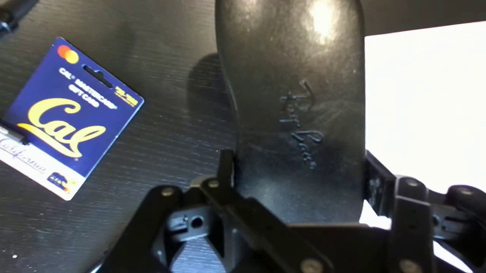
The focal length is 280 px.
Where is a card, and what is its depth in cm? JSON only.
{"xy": [71, 117], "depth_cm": 27.2}
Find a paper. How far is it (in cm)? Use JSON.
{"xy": [425, 102], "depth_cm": 31.1}
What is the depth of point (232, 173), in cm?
13.8
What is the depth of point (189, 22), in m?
0.267
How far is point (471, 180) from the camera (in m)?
0.343
